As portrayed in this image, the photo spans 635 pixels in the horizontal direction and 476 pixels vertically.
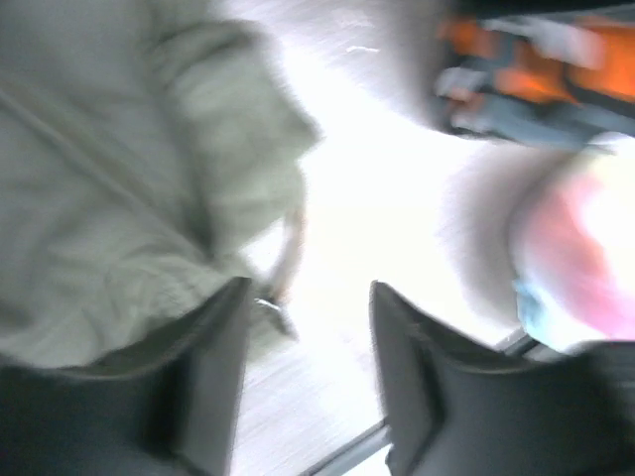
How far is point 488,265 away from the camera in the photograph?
1.142 ft

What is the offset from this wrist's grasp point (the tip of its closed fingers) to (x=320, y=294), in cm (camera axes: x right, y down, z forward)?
(0.5, 2.3, 14.9)

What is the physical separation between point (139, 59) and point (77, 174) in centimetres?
7.0

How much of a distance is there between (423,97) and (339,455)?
334mm

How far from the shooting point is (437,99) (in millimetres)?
269

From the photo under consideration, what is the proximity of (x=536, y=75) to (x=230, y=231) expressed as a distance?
178 millimetres

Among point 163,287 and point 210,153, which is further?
point 163,287

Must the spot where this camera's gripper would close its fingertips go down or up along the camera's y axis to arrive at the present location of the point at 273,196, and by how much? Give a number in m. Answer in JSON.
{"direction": "up", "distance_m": 0.044}

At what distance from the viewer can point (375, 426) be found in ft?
1.253

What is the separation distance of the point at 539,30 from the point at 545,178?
0.182 m

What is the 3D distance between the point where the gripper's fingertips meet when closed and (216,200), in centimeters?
9.7

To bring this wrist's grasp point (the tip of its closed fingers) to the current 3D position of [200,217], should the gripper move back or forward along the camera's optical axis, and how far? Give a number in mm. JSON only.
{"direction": "forward", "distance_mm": 82}

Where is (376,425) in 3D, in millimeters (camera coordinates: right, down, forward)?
(57, 183, 382)

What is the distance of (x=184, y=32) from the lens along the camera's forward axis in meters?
0.193

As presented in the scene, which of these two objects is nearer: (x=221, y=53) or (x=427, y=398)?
(x=427, y=398)

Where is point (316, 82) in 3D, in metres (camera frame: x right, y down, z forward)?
(-0.002, -0.096, 0.238)

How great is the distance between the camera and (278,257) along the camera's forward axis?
0.897ft

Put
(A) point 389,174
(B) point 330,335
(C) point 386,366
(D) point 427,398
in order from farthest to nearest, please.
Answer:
1. (B) point 330,335
2. (A) point 389,174
3. (C) point 386,366
4. (D) point 427,398

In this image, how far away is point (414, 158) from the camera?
281mm

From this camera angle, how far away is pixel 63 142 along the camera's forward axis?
202 millimetres

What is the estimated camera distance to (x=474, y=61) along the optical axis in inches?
8.71

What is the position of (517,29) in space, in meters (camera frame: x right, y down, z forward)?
(0.098, -0.104, 0.191)

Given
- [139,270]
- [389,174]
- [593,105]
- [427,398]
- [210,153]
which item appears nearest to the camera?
[427,398]

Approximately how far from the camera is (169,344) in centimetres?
8.3

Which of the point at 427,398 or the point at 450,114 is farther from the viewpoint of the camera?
the point at 450,114

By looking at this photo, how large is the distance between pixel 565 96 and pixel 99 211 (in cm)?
24.6

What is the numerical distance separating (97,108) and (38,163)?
0.043m
